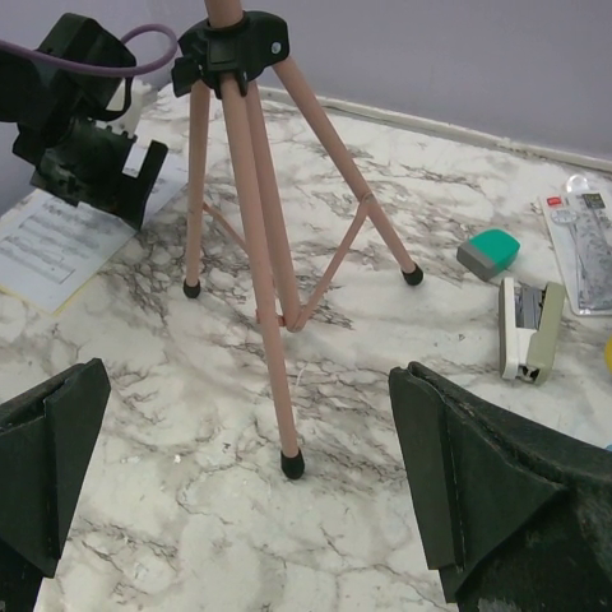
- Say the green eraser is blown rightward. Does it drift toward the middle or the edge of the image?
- The edge.
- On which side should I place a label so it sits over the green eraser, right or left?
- Right.
